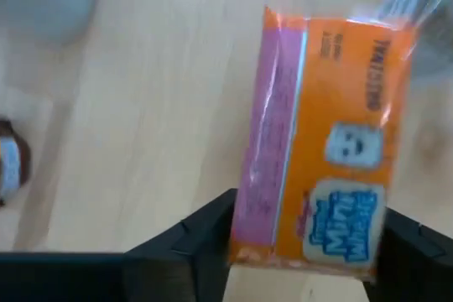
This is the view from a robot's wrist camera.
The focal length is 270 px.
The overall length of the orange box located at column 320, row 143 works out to 0.064 m.
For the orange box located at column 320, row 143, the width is 0.037 m.
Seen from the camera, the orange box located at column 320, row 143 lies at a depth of 0.066 m.
